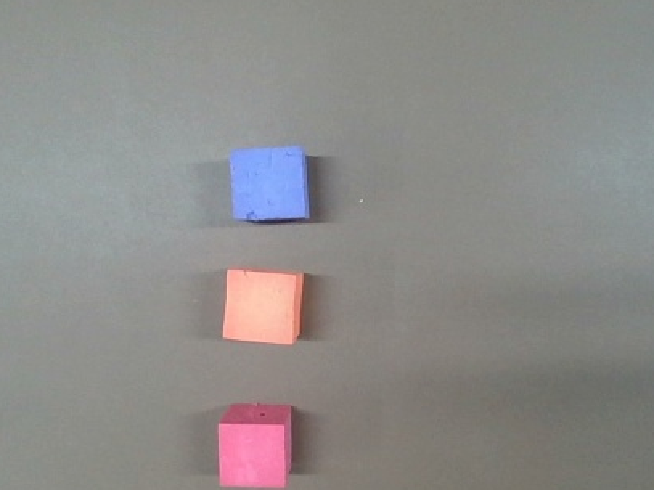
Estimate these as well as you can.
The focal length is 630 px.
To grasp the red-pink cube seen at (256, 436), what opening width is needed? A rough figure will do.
6 centimeters

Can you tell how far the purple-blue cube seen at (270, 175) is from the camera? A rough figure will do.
52 centimeters

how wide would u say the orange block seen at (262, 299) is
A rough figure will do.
6 centimeters

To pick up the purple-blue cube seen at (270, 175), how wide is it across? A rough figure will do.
6 centimeters

